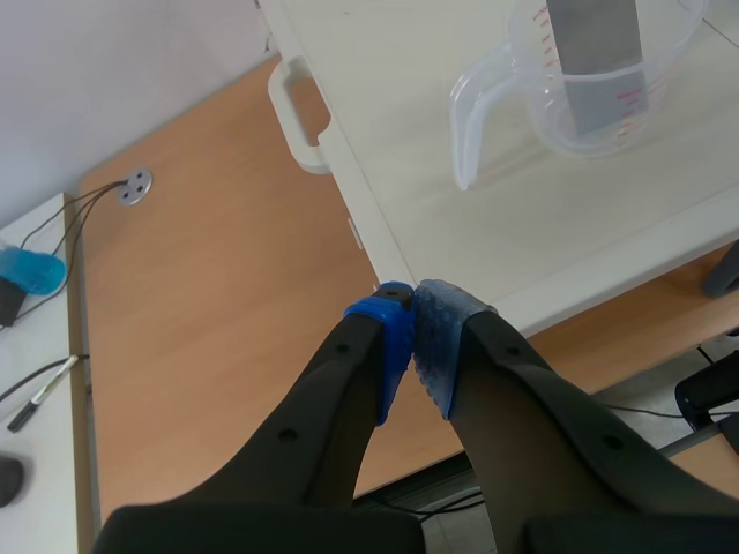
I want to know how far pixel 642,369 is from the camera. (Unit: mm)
434
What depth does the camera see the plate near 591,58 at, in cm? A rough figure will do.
27
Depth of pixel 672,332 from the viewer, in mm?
433
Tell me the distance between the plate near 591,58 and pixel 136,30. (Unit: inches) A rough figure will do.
27
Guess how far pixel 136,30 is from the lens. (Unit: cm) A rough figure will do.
67
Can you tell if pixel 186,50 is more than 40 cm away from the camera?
yes
